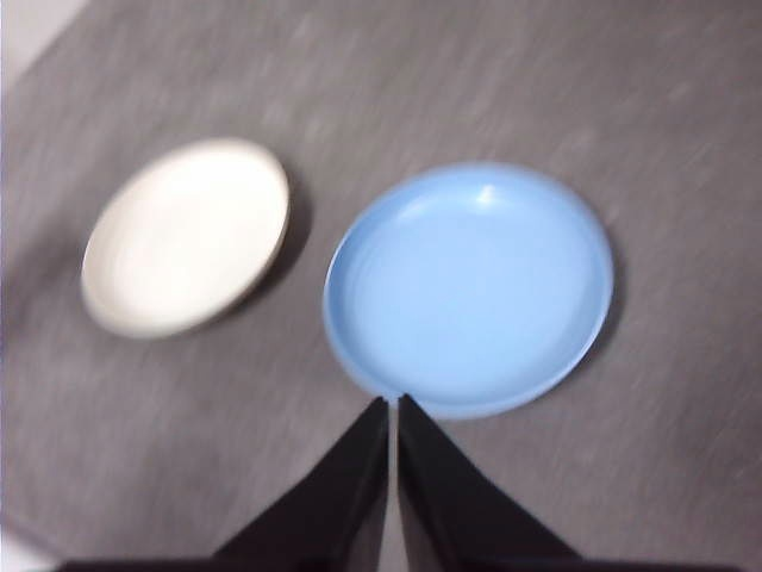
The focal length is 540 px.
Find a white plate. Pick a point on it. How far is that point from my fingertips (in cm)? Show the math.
Where the fingertips would meet: at (394, 413), depth ≈ 12.3 cm
White plate: at (185, 234), depth ≈ 49.8 cm
Ahead = object depth − fingertip depth = 49.8 − 12.3 = 37.5 cm
Right of the fingertips ≈ -19.1 cm
Down from the fingertips ≈ -7.6 cm
Straight-line distance = √(ahead² + right² + down²) = √(37.5² + (-19.1)² + (-7.6)²) = 42.8 cm
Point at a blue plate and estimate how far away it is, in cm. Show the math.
Position in the image: (470, 287)
Edge pixels: (342, 239), (594, 338)
Size in pixels = √((594 − 342)² + (338 − 239)²) = 271 px
True size ≈ 19.8 cm
Depth = focal length × true size / size in pixels = 540 × 19.8 / 271 = 39.5 cm
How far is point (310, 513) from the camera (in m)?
0.076
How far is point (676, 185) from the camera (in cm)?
39.2
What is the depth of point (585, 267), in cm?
36.9
